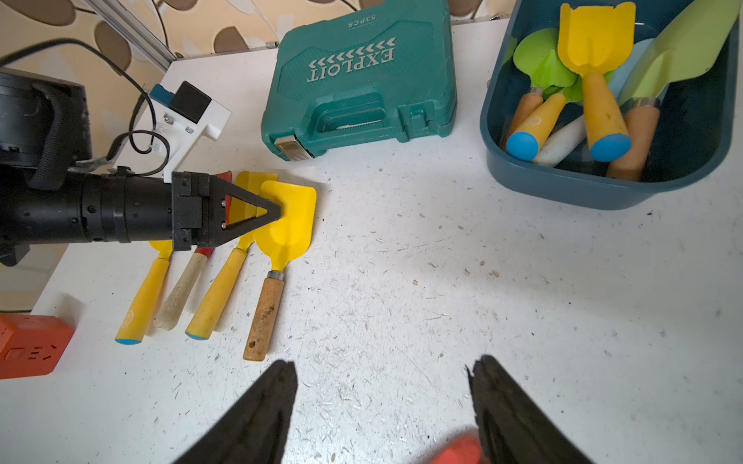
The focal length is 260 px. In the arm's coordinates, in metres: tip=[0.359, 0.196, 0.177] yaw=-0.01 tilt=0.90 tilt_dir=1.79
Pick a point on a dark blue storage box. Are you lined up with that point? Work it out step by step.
Dark blue storage box: at (563, 185)
Going straight down, the gripper lands at: (427, 359)
Gap right in the image: about 0.124 m
Gap up in the image: about 0.125 m
Image right, in the arm's axes = (cos(yaw), sin(yaw)) = (cos(-0.01), sin(-0.01)) = (1.000, -0.010)
Image up, in the arm's axes = (-sin(yaw), cos(yaw)) = (0.010, 1.000)
Move = gap right * image right + gap up * image up = 0.124 * (1.000, -0.010) + 0.125 * (0.010, 1.000) = (0.125, 0.124) m
New position = tip + move = (0.359, 0.196) + (0.125, 0.124) = (0.484, 0.320) m
Distance to move = sqrt(0.125^2 + 0.124^2) = 0.176 m
Lined up (within 0.02 m)? 0.176 >= 0.02, so no
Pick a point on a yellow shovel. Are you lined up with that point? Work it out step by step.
Yellow shovel: at (287, 224)
Going straight down, the gripper lands at: (427, 359)
Gap right in the image: about -0.158 m
Gap up in the image: about 0.136 m
Image right, in the arm's axes = (cos(yaw), sin(yaw)) = (cos(-0.01), sin(-0.01)) = (1.000, -0.010)
Image up, in the arm's axes = (-sin(yaw), cos(yaw)) = (0.010, 1.000)
Move = gap right * image right + gap up * image up = -0.158 * (1.000, -0.010) + 0.136 * (0.010, 1.000) = (-0.157, 0.138) m
New position = tip + move = (0.359, 0.196) + (-0.157, 0.138) = (0.202, 0.334) m
Distance to move = sqrt((-0.157)^2 + 0.138^2) = 0.209 m
Lined up (within 0.02 m)? 0.209 >= 0.02, so no
